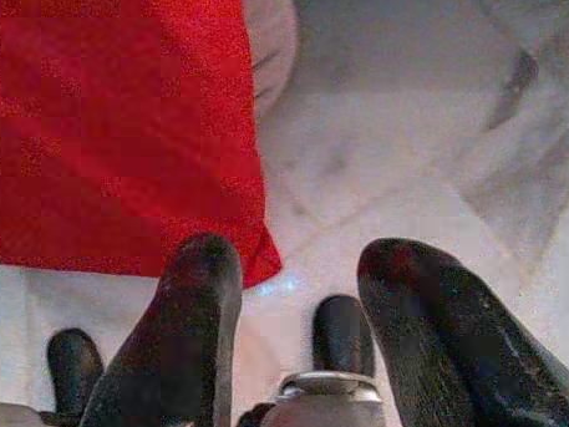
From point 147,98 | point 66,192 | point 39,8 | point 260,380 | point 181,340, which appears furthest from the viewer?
point 260,380

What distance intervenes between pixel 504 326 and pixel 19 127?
362 mm

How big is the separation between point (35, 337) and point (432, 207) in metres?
0.543

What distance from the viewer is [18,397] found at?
640 mm

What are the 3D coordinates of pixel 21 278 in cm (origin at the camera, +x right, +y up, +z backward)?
(-35.7, -8.8, -65.0)

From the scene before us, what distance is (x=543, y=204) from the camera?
0.627 metres

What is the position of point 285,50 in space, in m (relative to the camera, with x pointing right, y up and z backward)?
(0.000, 0.160, -0.500)

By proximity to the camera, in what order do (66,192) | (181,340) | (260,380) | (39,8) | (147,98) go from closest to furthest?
(181,340) → (39,8) → (147,98) → (66,192) → (260,380)

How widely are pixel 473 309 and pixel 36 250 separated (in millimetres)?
556

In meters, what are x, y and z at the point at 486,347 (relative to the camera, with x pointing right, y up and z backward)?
(0.025, -0.017, -0.065)

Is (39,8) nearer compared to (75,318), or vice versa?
(39,8)

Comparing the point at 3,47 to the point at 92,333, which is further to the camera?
the point at 92,333

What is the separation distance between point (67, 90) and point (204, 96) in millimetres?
93

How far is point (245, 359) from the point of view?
62.7 cm

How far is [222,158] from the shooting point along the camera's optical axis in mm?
415

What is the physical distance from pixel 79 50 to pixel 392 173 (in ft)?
1.393

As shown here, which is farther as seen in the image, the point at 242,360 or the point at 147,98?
the point at 242,360

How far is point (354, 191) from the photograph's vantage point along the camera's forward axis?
63.6 centimetres

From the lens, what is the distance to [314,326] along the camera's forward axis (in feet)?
2.028

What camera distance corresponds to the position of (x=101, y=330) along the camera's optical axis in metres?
0.639

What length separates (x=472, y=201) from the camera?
0.630 metres

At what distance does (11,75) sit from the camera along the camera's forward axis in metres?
0.312

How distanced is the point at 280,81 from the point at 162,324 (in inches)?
20.36
